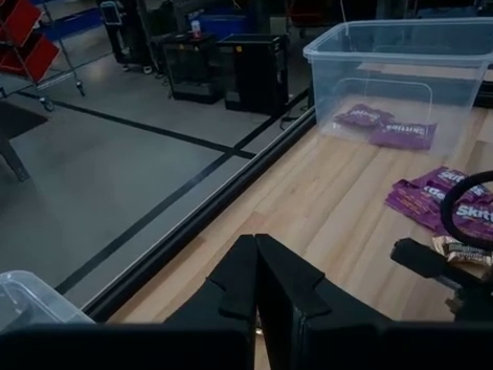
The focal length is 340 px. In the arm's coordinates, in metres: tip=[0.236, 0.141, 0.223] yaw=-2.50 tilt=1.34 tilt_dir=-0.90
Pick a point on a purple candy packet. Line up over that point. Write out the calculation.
Purple candy packet: pixel (488, 221)
Spot straight below the gripper: below the image
Gap right in the image ≈ 0.265 m
Gap up in the image ≈ 0.213 m
Image right, in the arm's axes = (cos(yaw), sin(yaw)) = (cos(-2.50), sin(-2.50)) = (-0.801, -0.598)
Image up, in the arm's axes = (-sin(yaw), cos(yaw)) = (0.598, -0.801)
Move = gap right × image right + gap up × image up = 0.265 × (-0.801, -0.598) + 0.213 × (0.598, -0.801) = (-0.085, -0.329) m
Goal = tip + move = (0.236, 0.141) + (-0.085, -0.329) = (0.151, -0.188) m
Distance to move = √((-0.085)² + (-0.329)²) = 0.340 m
Lined up already (within 0.02 m)? 0.340 ≥ 0.02, so no
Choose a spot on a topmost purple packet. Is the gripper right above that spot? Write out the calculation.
Topmost purple packet: pixel (442, 178)
Spot straight below the gripper: below the image
Gap right in the image ≈ 0.256 m
Gap up in the image ≈ 0.293 m
Image right, in the arm's axes = (cos(yaw), sin(yaw)) = (cos(-2.50), sin(-2.50)) = (-0.801, -0.598)
Image up, in the arm's axes = (-sin(yaw), cos(yaw)) = (0.598, -0.801)
Move = gap right × image right + gap up × image up = 0.256 × (-0.801, -0.598) + 0.293 × (0.598, -0.801) = (-0.030, -0.388) m
Goal = tip + move = (0.236, 0.141) + (-0.030, -0.388) = (0.206, -0.247) m
Distance to move = √((-0.030)² + (-0.388)²) = 0.389 m
Lined up (within 0.02 m)? 0.389 ≥ 0.02, so no
